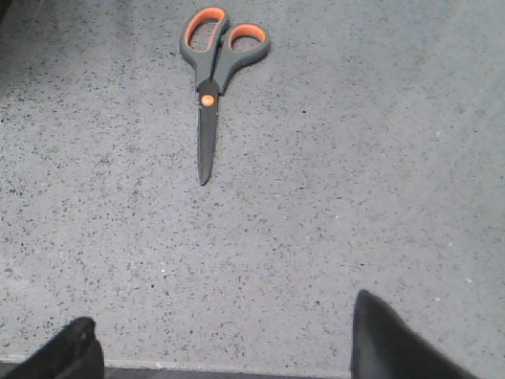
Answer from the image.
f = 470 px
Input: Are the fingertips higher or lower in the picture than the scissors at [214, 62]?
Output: lower
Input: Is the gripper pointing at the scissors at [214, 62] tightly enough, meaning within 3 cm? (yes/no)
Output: no
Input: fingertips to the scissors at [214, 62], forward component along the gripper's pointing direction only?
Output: about 32.8 cm
